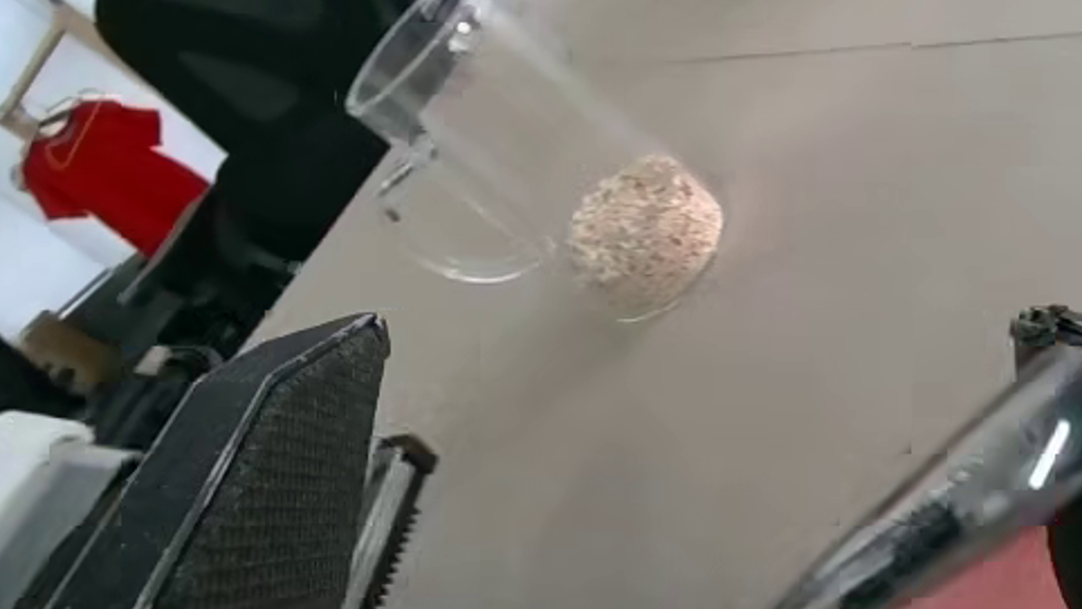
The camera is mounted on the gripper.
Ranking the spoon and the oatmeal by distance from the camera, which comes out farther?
The oatmeal.
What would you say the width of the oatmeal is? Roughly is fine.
About 51 mm.
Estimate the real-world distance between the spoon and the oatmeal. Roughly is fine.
About 224 mm.
